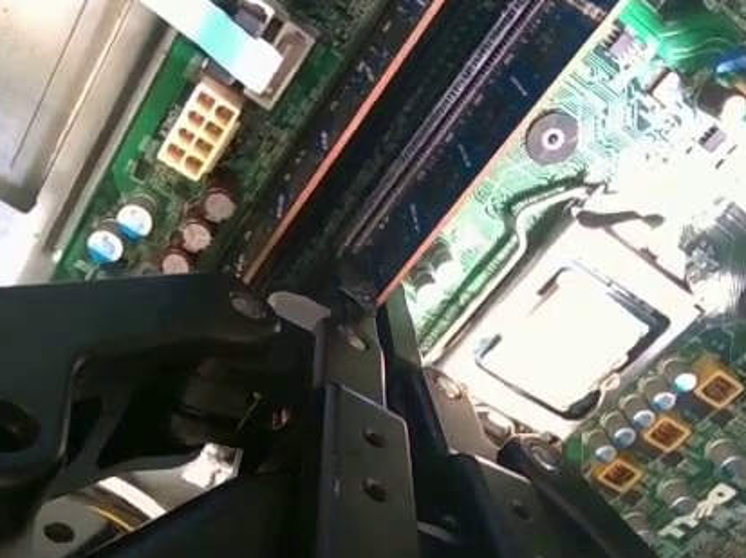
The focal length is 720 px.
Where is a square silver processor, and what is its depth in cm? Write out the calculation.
Pixel: (586, 315)
Edge pixels: (490, 404), (645, 256)
Apparent size = √((645 - 490)² + (404 - 256)²) = 214 px
True size ≈ 5.5 cm
Depth = focal length × true size / apparent size = 720 × 5.5 / 214 = 18.5 cm
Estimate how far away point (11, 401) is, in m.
0.071
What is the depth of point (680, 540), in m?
0.231
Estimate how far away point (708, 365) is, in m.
0.190
